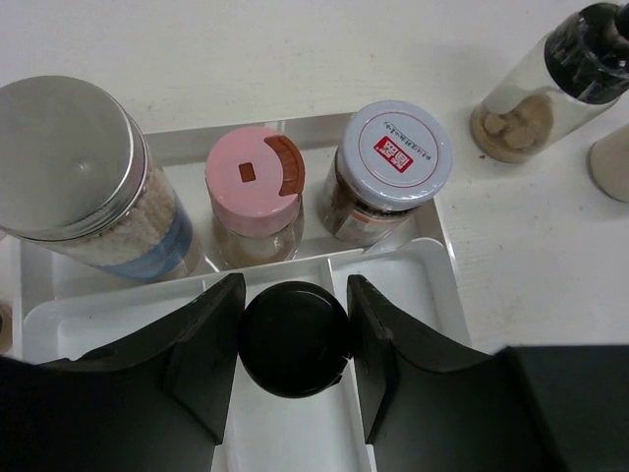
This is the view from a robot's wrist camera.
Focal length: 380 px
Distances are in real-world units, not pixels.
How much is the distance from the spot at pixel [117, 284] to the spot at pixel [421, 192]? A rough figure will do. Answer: About 21cm, straight-line.
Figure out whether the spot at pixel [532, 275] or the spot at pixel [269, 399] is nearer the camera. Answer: It looks like the spot at pixel [269, 399] is nearer.
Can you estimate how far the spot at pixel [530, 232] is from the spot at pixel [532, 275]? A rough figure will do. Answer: They're about 4cm apart.
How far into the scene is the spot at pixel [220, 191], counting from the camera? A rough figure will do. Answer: Roughly 17cm.
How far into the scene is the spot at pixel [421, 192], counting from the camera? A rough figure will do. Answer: Estimated at 20cm.
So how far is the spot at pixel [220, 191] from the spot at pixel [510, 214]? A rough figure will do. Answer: Best guess: 25cm.
